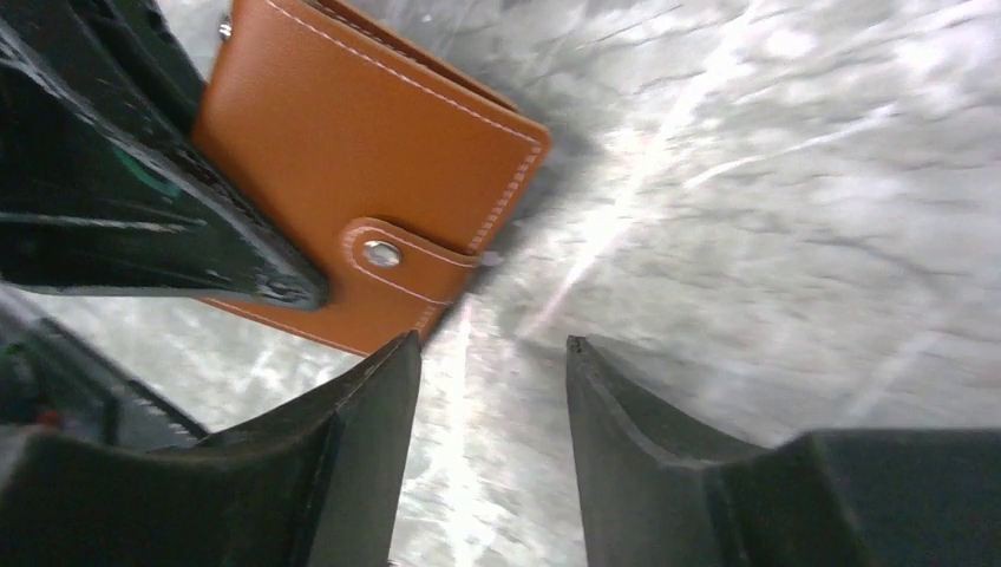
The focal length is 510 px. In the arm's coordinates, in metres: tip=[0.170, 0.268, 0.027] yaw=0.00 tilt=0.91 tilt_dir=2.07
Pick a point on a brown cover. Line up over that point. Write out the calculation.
Brown cover: at (362, 141)
Where the gripper would land: (521, 334)
Gap right in the picture ≈ -0.018 m
Gap up in the picture ≈ 0.055 m
Picture right, in the arm's axes = (cos(yaw), sin(yaw)) = (cos(0.00), sin(0.00)) = (1.000, 0.000)
Picture up, in the arm's axes = (-sin(yaw), cos(yaw)) = (0.000, 1.000)
Move = gap right × picture right + gap up × picture up = -0.018 × (1.000, 0.000) + 0.055 × (0.000, 1.000) = (-0.018, 0.055) m
Goal = tip + move = (0.170, 0.268) + (-0.018, 0.055) = (0.152, 0.323) m
Length of the move = √((-0.018)² + 0.055²) = 0.058 m
Lined up before the move (within 0.02 m)? 0.058 ≥ 0.02, so no
